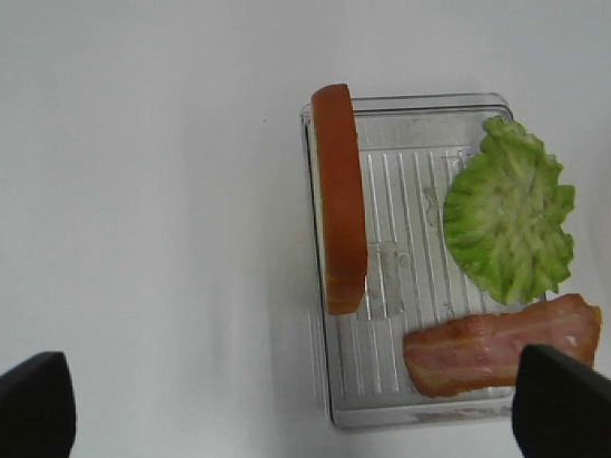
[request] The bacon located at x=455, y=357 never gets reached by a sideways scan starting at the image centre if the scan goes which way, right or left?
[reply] Left
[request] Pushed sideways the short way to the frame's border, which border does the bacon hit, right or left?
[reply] Right
